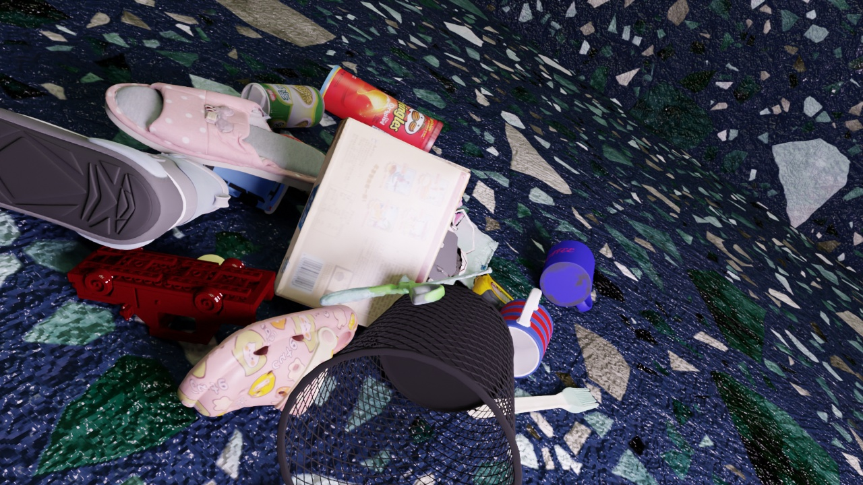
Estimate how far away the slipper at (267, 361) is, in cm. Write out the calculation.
Edges: (180, 400), (355, 314)
Physical size parallel to the image plane ≈ 17.9 cm
Apparent size = √((355 - 180)² + (400 - 314)²) = 195 px
Focal length ≈ 620 px
Depth = focal length × physical size / apparent size = 620 × 17.9 / 195 = 56.9 cm
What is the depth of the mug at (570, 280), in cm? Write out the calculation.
Edges: (567, 240), (567, 307)
Physical size parallel to the image plane ≈ 10.8 cm
Apparent size = 307 - 240 = 67 px
Depth = focal length × physical size / apparent size = 620 × 10.8 / 67 = 99.9 cm
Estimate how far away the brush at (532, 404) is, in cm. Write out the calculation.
Edges: (468, 410), (598, 404)
Physical size parallel to the image plane ≈ 16.0 cm
Apparent size = √((598 - 468)² + (410 - 404)²) = 130 px
Depth = focal length × physical size / apparent size = 620 × 16.0 / 130 = 76.3 cm
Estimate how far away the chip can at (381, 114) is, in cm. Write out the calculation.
Edges: (323, 83), (434, 143)
Physical size parallel to the image plane ≈ 22.5 cm
Apparent size = √((434 - 323)² + (143 - 83)²) = 126 px
Depth = focal length × physical size / apparent size = 620 × 22.5 / 126 = 110.7 cm
